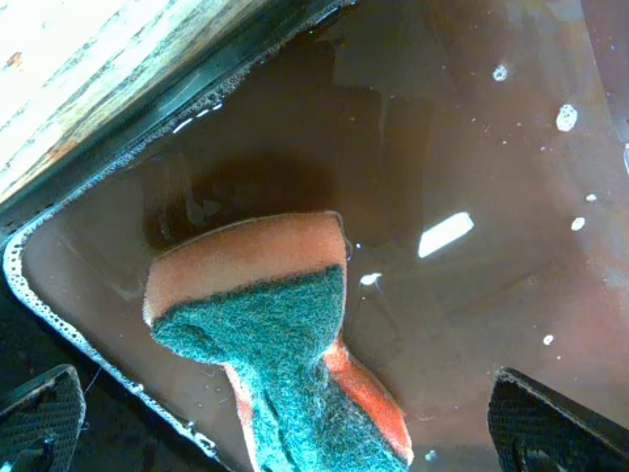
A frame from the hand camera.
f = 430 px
(1) Depth of the orange-green sponge at [262, 333] from the viewer, in centimetres? Round it. Reply in plain English.
Solution: From the viewpoint of this photo, the orange-green sponge at [262, 333] is 10 centimeters away.
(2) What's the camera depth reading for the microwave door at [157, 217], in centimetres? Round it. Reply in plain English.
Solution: I can't spot any microwave door.
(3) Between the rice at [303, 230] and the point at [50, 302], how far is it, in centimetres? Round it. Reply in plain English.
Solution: I can't spot any rice.
